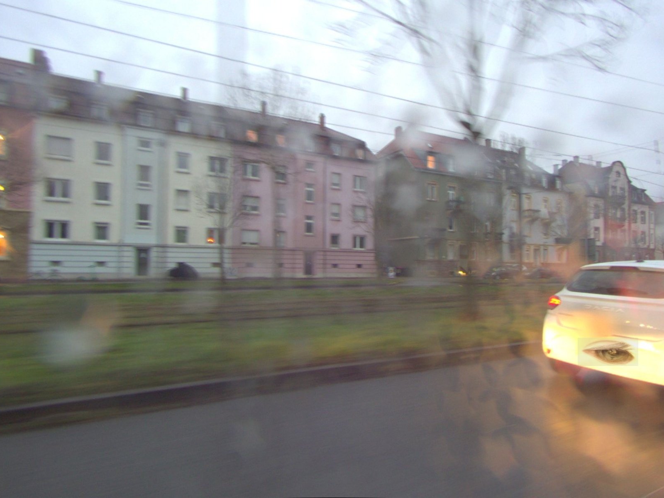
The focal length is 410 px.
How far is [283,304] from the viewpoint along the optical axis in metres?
12.1

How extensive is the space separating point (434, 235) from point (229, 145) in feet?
146

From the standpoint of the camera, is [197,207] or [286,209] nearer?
[197,207]

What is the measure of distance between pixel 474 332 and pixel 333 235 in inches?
1471

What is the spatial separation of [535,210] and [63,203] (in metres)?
56.0

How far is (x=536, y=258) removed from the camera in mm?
57928

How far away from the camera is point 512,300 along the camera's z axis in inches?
533

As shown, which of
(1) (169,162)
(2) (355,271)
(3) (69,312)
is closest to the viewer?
(3) (69,312)

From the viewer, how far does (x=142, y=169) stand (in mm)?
34270

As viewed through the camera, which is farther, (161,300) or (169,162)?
(169,162)

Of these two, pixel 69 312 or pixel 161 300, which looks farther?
pixel 161 300

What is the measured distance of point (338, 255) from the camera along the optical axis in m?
42.8

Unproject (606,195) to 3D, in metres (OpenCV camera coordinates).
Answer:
(20.43, -3.81, 30.11)

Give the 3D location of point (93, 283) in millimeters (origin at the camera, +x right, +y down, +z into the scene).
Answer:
(-16556, 2292, 28601)

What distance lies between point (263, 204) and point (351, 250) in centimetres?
1055

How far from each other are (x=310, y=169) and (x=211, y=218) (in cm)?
1096

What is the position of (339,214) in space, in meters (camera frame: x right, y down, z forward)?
(0.82, -3.45, 42.91)

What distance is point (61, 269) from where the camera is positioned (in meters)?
31.5

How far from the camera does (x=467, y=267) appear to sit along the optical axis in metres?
7.76

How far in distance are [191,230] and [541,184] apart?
4836 cm

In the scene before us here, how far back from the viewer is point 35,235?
101ft

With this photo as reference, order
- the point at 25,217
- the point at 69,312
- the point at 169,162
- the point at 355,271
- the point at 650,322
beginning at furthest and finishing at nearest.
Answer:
the point at 355,271
the point at 169,162
the point at 25,217
the point at 69,312
the point at 650,322

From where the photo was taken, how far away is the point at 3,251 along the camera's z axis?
29988 mm
